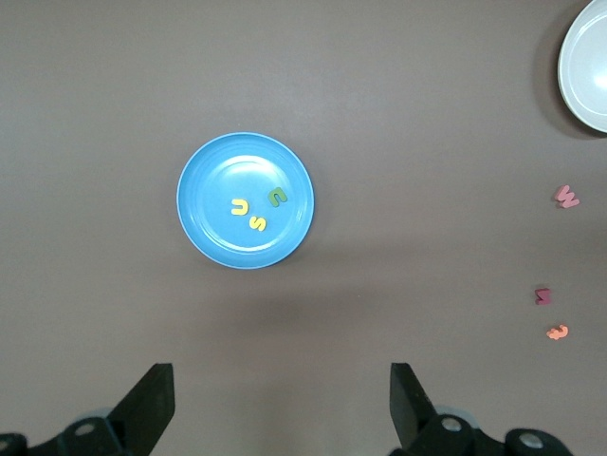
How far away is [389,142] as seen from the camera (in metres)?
0.544

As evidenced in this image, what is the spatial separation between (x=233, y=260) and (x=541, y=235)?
47.8 centimetres

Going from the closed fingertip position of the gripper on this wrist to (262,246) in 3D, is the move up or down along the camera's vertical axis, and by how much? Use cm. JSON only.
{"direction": "up", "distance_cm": 4.1}

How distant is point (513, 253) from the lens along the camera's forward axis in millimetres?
576

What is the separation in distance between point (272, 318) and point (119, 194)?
301 millimetres

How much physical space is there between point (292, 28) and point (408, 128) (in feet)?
0.716

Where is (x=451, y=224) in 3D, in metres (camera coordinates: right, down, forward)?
(0.225, -0.012, 0.566)

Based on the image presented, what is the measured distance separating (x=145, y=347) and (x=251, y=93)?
0.430m

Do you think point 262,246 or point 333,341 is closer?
point 262,246

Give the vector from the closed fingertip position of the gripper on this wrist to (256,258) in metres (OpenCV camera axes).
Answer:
(-0.064, -0.022, 0.386)

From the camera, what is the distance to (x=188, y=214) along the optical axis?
1.762 ft

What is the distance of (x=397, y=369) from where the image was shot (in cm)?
14.4

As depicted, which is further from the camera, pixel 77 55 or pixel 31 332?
pixel 31 332

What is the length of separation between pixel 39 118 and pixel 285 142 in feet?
1.175

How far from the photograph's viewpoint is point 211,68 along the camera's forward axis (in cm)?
52.2

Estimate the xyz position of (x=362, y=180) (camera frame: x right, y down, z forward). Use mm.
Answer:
(85, -78, 552)

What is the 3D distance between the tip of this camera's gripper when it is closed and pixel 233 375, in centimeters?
48.2

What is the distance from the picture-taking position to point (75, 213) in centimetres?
55.3

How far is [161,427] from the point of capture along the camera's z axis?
0.139m

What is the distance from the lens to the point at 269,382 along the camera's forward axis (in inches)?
23.78

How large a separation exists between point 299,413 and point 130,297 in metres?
0.335

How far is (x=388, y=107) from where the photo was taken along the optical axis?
0.535m

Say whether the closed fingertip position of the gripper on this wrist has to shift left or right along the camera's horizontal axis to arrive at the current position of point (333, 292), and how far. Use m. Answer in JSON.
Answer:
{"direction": "right", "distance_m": 0.053}

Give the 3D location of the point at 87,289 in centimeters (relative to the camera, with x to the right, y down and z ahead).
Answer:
(-34.3, 9.0, 57.3)

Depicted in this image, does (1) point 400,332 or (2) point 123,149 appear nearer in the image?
(2) point 123,149
